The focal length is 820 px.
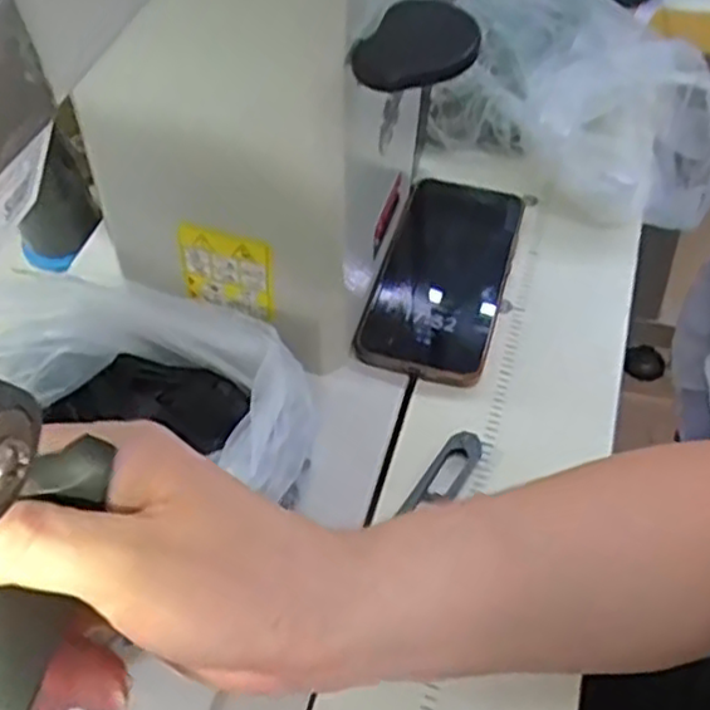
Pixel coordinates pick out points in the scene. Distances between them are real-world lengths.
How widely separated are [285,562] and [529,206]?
0.398 m

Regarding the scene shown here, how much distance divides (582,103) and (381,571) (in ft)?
1.278

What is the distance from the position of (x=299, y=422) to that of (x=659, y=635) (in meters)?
0.186

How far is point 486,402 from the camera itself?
46.6cm

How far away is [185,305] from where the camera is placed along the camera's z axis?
428 millimetres

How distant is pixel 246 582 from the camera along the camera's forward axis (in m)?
0.219

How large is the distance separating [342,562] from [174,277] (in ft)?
0.791

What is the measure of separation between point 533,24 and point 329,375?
31.8cm

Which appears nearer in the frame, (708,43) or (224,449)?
(224,449)

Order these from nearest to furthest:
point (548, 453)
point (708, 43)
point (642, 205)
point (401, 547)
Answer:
1. point (401, 547)
2. point (548, 453)
3. point (642, 205)
4. point (708, 43)

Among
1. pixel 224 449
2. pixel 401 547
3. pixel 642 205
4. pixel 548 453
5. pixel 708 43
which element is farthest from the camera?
pixel 708 43

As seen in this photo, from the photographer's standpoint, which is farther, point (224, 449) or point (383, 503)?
point (383, 503)

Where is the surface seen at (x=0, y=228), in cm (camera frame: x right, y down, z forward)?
(-7.0, -2.5, 16.3)

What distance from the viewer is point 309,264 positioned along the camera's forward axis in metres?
0.412

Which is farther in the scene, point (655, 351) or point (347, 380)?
point (655, 351)

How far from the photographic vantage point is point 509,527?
0.285 meters

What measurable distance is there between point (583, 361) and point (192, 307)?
218 mm

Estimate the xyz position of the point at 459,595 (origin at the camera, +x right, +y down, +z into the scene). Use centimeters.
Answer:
(3.2, 7.4, 25.6)

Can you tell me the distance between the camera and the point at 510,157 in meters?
0.583

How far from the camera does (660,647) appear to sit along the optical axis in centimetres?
32.0

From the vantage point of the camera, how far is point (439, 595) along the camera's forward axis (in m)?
0.250

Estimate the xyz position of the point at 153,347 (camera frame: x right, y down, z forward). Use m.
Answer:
(-0.107, -0.004, 0.442)

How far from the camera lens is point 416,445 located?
0.461m
